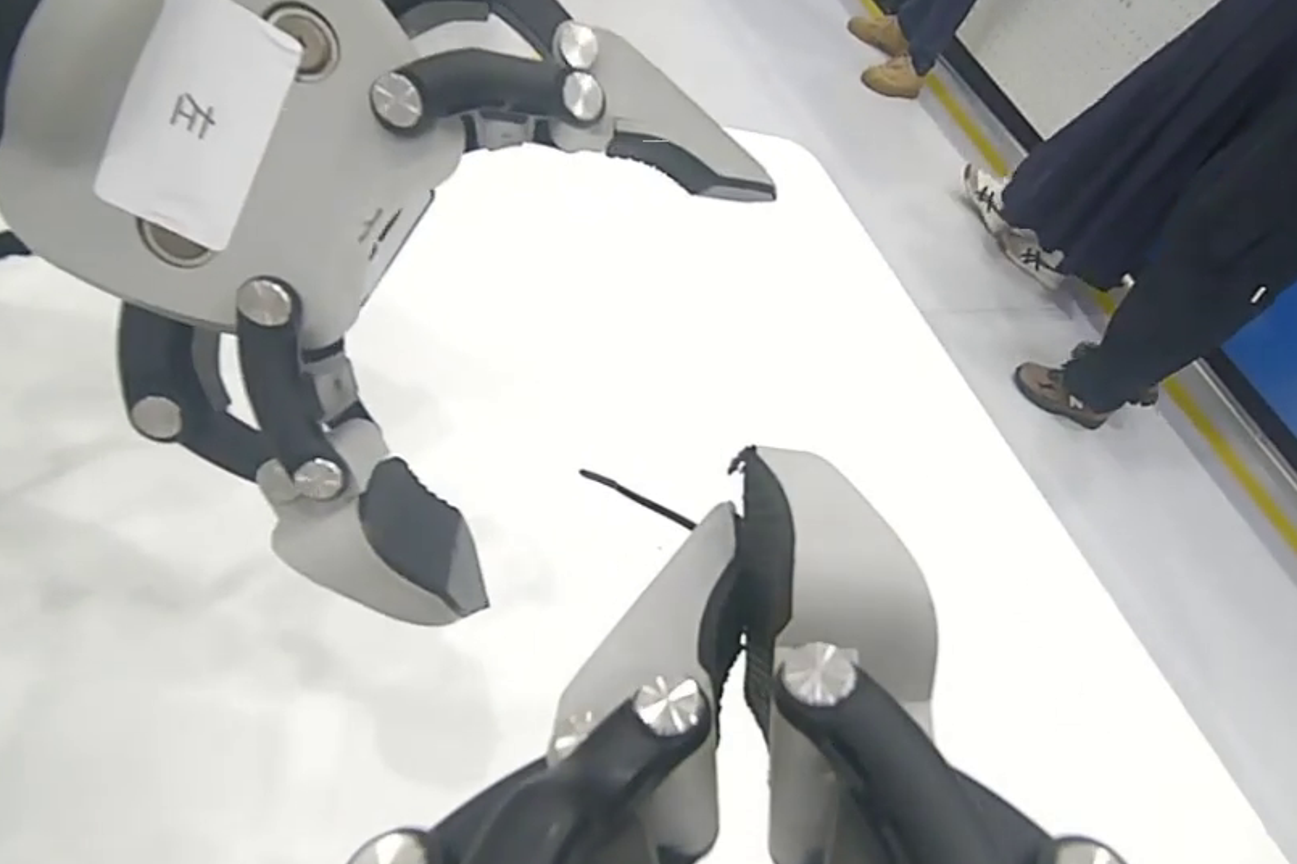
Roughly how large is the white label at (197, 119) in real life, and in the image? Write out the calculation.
Actual size ≈ 3.9 cm
Endpoints: (158, 225), (240, 6)
Apparent size = √((240 − 158)² + (225 − 6)²) = 234 px
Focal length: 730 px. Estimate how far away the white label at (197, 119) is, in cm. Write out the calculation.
Depth = focal length × actual size / apparent size = 730 × 3.9 / 234 = 12.2 cm
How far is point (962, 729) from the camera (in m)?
0.378
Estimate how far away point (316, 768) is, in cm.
24.5
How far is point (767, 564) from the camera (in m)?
0.110
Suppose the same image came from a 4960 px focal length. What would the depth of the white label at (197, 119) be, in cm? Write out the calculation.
Depth = focal length × actual size / apparent size = 4960 × 3.9 / 234 = 82.7 cm
